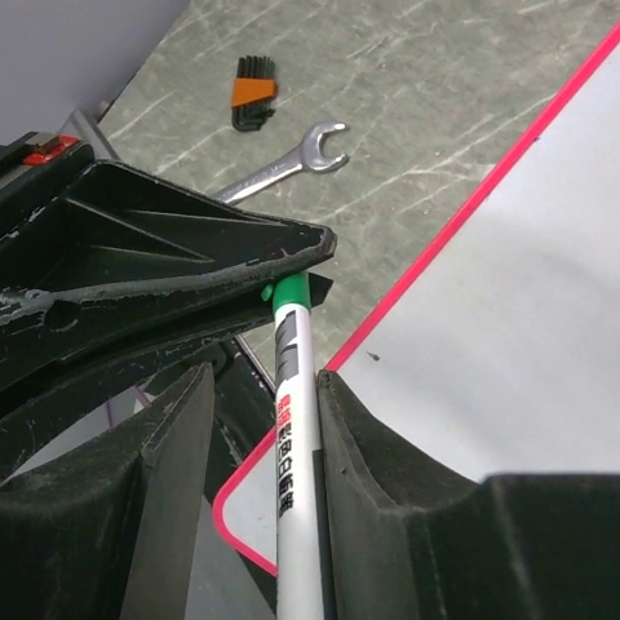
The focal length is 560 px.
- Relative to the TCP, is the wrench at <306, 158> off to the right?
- Yes.
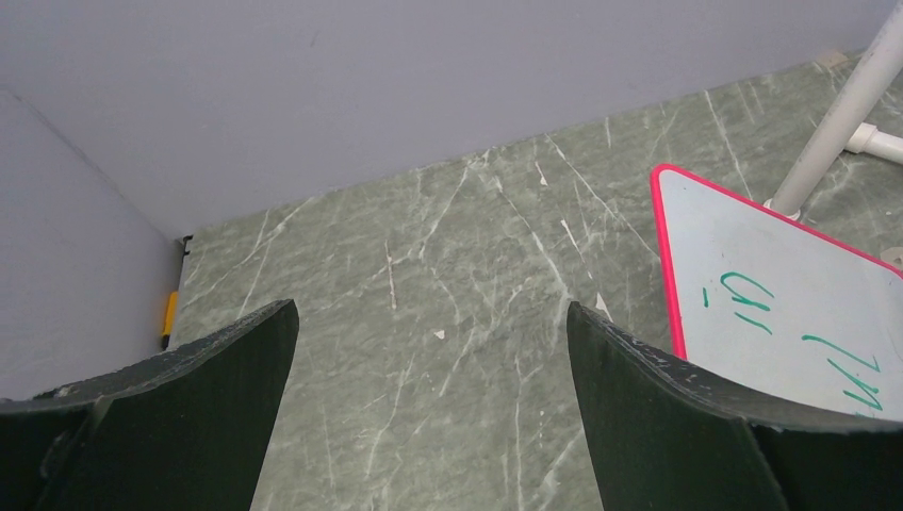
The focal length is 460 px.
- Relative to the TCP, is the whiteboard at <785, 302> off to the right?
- Yes.
